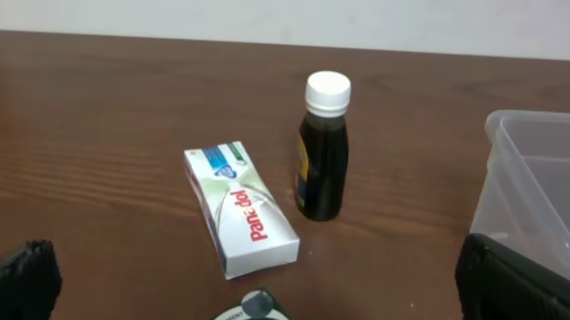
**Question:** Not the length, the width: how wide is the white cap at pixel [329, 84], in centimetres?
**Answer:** 2.8cm.

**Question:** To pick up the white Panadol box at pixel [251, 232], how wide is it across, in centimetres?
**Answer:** 4.9cm.

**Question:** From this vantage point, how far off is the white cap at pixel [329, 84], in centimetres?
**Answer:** 27.6cm.

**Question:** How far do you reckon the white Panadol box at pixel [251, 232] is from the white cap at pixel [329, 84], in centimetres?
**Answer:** 10.9cm.

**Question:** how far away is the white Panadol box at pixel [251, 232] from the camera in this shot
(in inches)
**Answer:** 10.9in.

